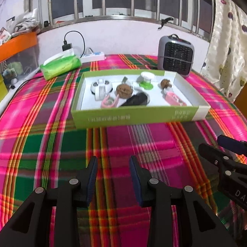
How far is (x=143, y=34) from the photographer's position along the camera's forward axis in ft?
1.560

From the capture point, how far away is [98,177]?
0.403 ft

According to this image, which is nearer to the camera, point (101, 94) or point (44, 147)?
point (44, 147)

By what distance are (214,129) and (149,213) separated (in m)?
0.201

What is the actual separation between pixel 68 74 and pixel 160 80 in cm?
28.2

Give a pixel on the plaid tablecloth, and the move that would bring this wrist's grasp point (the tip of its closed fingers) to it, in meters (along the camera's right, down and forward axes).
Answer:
[37,152], offset (-0.115, 0.001, 0.008)

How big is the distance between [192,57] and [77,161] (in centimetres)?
40.2

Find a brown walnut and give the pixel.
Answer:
(124, 91)

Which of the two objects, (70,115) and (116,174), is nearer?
(116,174)

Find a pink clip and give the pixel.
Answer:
(110, 101)

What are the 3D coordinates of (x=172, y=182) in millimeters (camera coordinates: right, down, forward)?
(61, 71, 120)

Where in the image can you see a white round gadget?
(101,88)

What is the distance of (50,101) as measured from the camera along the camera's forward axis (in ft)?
0.724

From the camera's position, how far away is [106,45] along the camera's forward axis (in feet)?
1.641

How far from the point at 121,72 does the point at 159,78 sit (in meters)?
0.100

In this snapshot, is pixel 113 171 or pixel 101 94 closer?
pixel 113 171

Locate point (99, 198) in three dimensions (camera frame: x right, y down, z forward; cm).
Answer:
(-2.4, 8.1, 10.5)

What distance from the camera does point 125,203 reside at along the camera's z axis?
103 mm

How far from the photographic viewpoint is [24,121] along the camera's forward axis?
0.578 ft

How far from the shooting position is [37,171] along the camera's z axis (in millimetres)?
115

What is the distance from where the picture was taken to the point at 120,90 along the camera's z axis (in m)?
0.211
